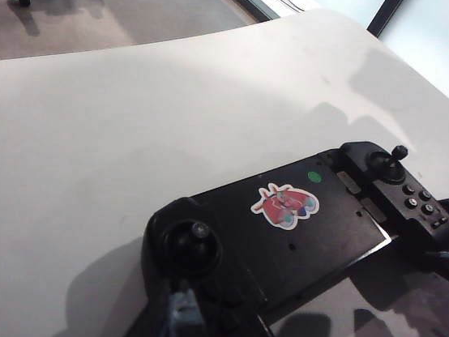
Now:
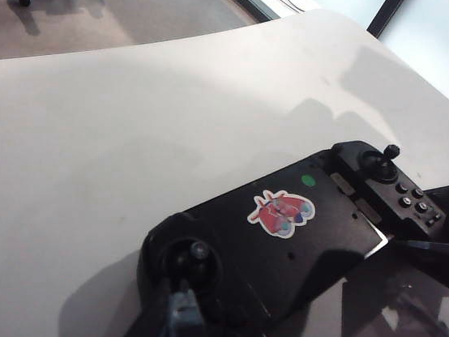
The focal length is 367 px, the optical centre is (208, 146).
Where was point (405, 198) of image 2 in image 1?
[411, 199]
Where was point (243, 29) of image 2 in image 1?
[243, 29]
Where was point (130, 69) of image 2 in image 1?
[131, 69]
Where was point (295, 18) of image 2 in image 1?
[295, 17]
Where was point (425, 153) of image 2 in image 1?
[426, 153]
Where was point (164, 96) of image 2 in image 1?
[165, 96]
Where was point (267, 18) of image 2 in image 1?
[267, 17]
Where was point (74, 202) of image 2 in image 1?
[75, 202]
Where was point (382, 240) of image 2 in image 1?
[386, 238]
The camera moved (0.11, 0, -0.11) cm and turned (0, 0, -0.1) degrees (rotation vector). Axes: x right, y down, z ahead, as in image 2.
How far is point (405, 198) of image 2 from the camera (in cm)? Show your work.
In image 1: (411, 199)
Lens distortion: small
With the camera's turn undone = (411, 199) rotated by (0, 0, 0.1) degrees = (411, 199)
Disparity in x = 411 − 405 = 6 px, too small to triangulate
Depth ≈ 26.3 cm
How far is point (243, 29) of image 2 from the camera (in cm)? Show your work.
In image 1: (243, 29)
Lens distortion: small
With the camera's turn undone = (243, 29) rotated by (0, 0, 0.1) degrees = (243, 29)
Disparity in x = 243 − 243 = 0 px, too small to triangulate
Depth ≈ 43.9 cm
